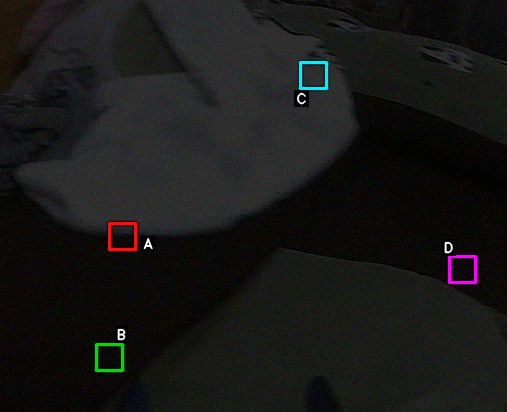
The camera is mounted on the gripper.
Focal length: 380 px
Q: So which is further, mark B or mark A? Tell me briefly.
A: Mark A.
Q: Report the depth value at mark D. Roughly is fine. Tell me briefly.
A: Maybe 16 in.
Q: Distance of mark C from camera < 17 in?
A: no
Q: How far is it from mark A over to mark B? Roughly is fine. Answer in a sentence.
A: That's roughly 7 in.
